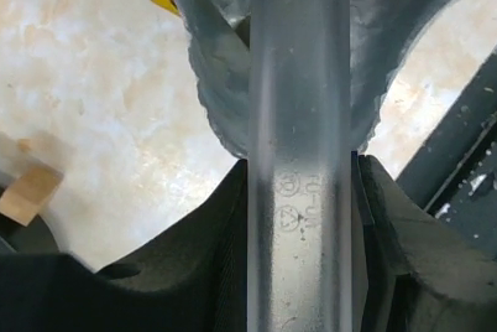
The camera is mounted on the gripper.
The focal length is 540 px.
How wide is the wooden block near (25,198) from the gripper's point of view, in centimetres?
2.3 cm.

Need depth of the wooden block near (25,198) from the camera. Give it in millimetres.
310 mm.

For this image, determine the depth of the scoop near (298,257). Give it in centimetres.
11.7 cm.

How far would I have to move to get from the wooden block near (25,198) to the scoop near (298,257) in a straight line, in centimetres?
25.4 cm.

